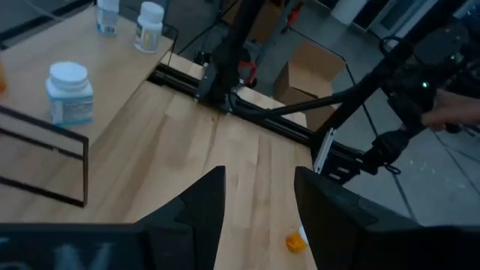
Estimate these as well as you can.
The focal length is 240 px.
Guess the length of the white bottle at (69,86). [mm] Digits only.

86

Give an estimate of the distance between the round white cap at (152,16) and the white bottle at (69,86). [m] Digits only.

0.269

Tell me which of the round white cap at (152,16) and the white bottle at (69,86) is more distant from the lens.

round white cap

